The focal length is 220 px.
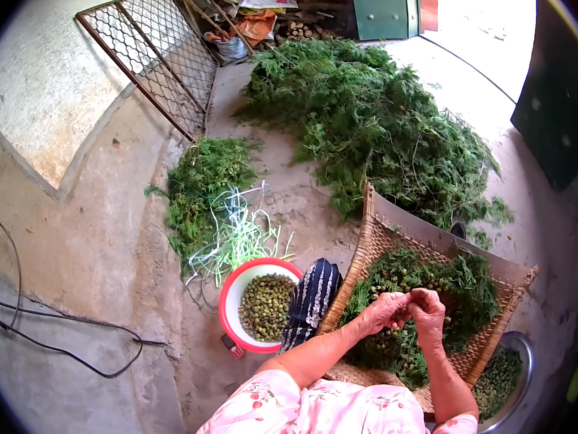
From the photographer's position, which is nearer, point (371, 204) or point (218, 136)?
point (371, 204)

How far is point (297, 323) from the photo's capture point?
438mm

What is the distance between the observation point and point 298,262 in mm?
940

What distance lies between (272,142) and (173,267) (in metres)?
0.95

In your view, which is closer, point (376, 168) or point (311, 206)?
point (376, 168)

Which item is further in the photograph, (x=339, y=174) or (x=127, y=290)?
(x=339, y=174)

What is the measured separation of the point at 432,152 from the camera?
0.85 metres

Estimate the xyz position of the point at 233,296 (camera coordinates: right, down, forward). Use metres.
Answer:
(-0.230, 0.327, 0.861)

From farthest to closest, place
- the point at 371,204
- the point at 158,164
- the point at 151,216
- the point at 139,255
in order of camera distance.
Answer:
1. the point at 158,164
2. the point at 151,216
3. the point at 139,255
4. the point at 371,204

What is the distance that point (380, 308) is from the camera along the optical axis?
0.38 metres

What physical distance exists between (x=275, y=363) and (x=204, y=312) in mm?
724

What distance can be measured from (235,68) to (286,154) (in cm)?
190.4

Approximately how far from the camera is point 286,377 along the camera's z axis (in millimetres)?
282

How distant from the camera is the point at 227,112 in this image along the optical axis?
168.4 centimetres

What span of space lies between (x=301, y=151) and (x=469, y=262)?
993 millimetres

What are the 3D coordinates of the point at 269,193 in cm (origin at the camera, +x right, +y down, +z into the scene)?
(-10.5, -12.1, 115.9)

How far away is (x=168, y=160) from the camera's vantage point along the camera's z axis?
121.4cm

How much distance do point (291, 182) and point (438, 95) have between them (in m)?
1.36

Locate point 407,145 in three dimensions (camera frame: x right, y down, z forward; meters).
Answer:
(0.558, -0.335, 0.897)

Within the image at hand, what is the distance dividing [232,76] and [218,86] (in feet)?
0.89

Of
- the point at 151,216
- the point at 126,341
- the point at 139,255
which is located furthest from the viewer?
the point at 151,216

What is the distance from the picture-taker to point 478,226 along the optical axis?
0.79 meters

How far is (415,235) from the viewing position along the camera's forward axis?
0.49 meters
